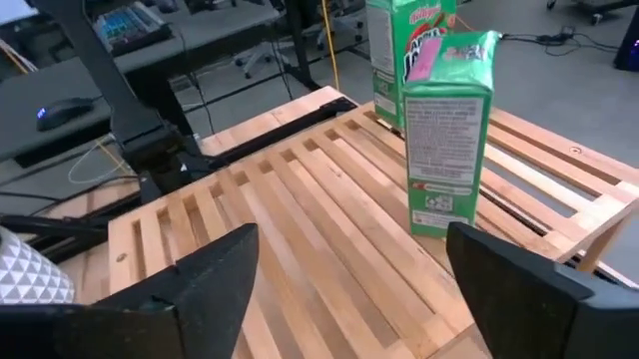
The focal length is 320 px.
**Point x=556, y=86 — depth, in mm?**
~2059 millimetres

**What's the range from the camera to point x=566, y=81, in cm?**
~207.4 centimetres

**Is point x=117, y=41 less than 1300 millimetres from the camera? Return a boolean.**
true

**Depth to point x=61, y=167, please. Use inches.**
~91.0 inches

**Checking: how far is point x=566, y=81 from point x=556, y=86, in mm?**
~86 millimetres

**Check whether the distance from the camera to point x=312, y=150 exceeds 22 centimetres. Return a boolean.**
true

